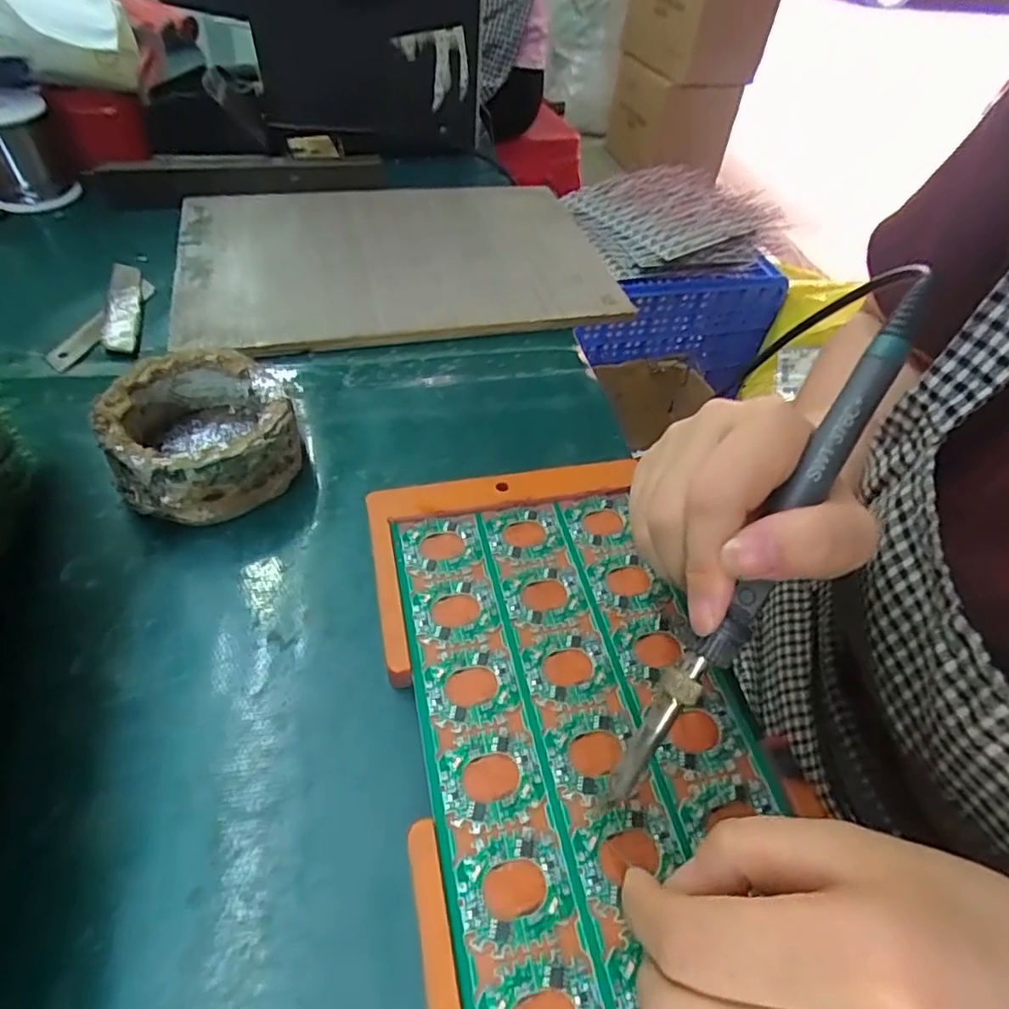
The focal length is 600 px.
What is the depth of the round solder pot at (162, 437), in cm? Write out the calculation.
Edge pixels: (94, 433), (301, 433)
Physical size ≈ 10.1 cm
Size in pixels = 301 − 94 = 207 px
Distance = focal length × physical size / size in pixels = 600 × 10.1 / 207 = 29.3 cm
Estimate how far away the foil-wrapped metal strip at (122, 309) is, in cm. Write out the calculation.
Edge pixels: (130, 265), (118, 354)
Physical size ≈ 5.7 cm
Size in pixels = √((130 − 118)² + (354 − 265)²) = 90 px
Distance = focal length × physical size / size in pixels = 600 × 5.7 / 90 = 38.0 cm
